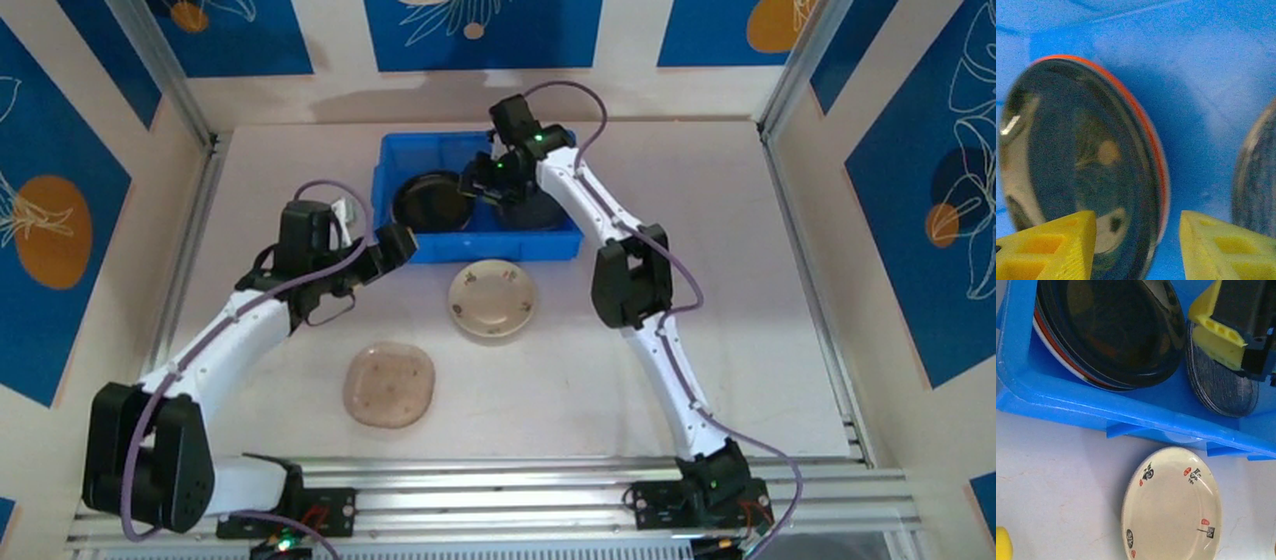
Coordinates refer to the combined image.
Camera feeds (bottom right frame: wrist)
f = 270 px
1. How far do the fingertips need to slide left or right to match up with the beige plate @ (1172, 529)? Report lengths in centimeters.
Looks like 3.4 centimeters right.
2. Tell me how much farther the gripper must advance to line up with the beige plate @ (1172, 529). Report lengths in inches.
Around 5.9 inches to go.
